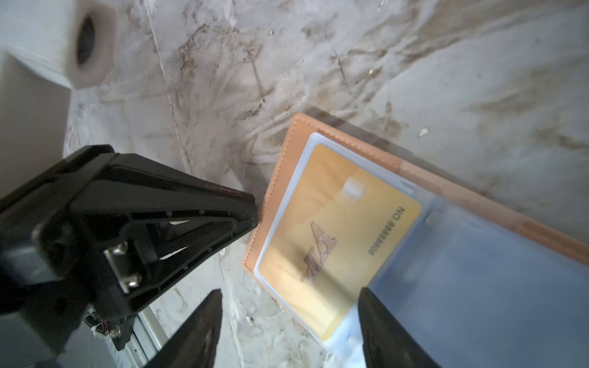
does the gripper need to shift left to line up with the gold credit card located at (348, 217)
nope

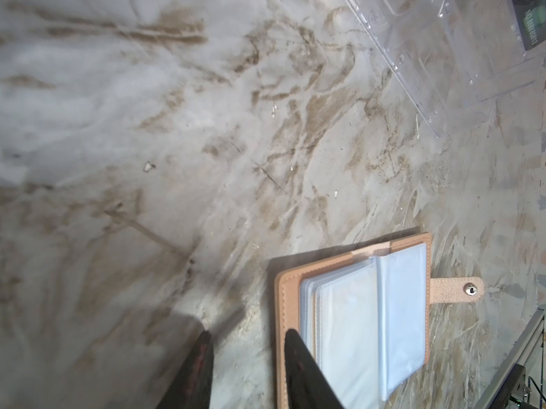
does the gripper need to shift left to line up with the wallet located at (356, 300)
nope

